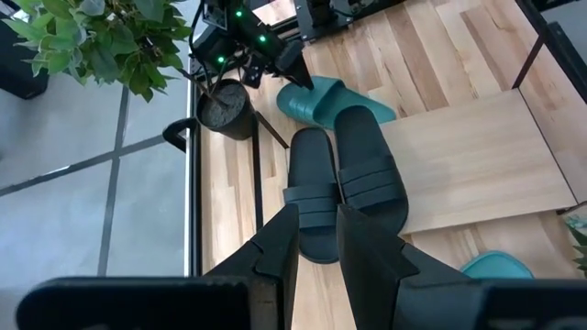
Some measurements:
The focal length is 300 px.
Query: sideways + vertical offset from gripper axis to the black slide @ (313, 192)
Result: 1.6 cm right and 14.3 cm down
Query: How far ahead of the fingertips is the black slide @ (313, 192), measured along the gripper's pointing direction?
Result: 33.4 cm
